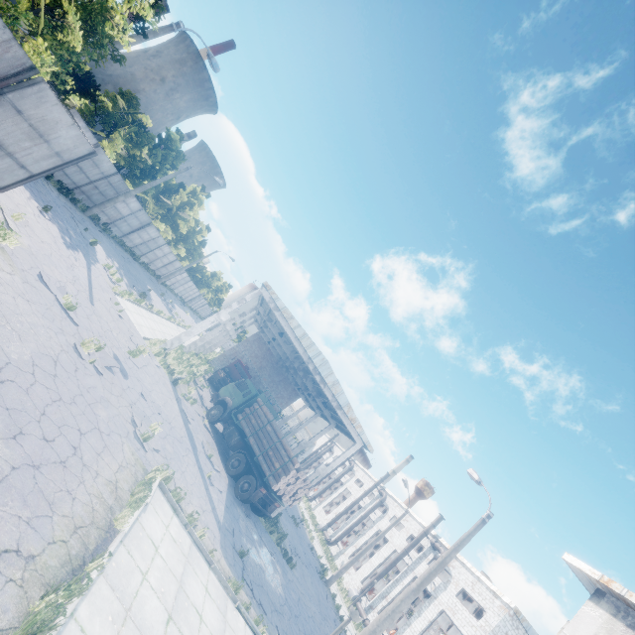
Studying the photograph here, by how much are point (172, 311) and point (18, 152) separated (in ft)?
102

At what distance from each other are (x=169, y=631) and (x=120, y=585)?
1581 millimetres

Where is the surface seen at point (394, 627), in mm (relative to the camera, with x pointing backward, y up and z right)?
(-43438, -42419, 10520)

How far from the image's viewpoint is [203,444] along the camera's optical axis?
54.5ft

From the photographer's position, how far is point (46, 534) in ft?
17.2

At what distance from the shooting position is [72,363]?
9.30 metres

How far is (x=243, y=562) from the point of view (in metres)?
12.3

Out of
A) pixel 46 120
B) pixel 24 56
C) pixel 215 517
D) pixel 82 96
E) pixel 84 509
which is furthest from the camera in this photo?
pixel 215 517

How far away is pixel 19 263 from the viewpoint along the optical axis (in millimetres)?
9898

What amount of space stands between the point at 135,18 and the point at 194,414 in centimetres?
1777

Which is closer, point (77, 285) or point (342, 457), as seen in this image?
point (77, 285)

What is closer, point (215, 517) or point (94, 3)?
point (94, 3)

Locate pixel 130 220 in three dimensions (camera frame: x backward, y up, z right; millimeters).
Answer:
(-29688, 9045, -17488)

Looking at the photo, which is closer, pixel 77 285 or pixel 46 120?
pixel 46 120

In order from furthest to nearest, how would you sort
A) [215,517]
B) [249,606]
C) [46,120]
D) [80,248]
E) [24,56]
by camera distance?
[80,248], [215,517], [249,606], [46,120], [24,56]

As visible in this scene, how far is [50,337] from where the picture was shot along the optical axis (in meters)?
8.98

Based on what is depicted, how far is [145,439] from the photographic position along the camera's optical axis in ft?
34.4

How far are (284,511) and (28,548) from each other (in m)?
27.0

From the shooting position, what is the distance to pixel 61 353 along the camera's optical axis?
9.02m

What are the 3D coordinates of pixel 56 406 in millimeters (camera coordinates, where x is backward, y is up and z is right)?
(-7434, -2079, -6121)

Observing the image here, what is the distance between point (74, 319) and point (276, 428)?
38.7 feet

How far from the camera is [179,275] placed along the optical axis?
164ft

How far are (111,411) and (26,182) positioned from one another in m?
7.38
